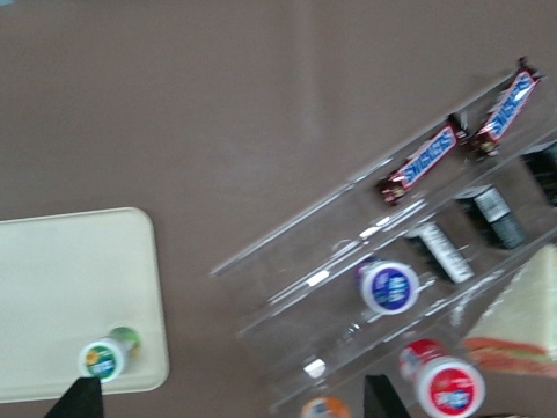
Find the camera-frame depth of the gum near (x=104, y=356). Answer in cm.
56.0 cm
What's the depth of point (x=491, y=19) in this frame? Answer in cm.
63.5 cm
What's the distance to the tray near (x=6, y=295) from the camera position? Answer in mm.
640 mm
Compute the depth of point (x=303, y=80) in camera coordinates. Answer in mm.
640 mm
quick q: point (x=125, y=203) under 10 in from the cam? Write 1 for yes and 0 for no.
0
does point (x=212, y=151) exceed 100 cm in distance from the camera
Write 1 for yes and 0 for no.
0
